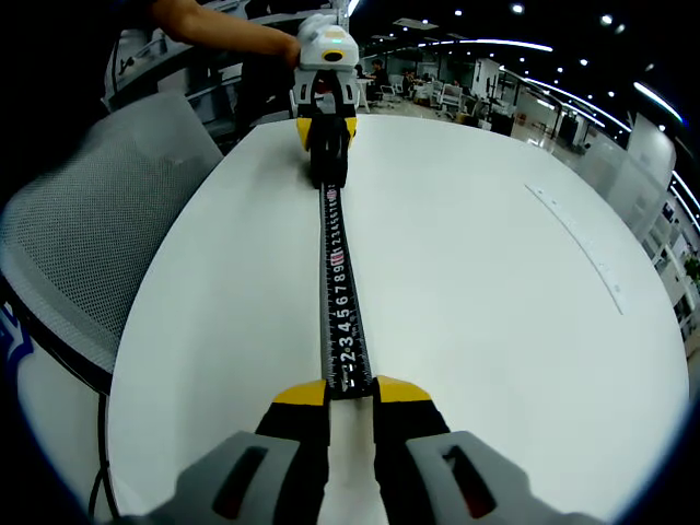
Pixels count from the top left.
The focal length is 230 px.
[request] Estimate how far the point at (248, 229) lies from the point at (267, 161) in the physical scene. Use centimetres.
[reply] 18.6 centimeters
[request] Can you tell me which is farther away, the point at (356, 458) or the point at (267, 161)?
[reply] The point at (267, 161)
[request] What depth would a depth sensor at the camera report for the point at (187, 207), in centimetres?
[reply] 25.6 centimeters
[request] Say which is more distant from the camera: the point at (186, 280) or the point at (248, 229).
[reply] The point at (248, 229)
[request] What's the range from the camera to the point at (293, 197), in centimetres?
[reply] 26.0 centimeters
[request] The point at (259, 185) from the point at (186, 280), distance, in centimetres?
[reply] 16.8 centimeters
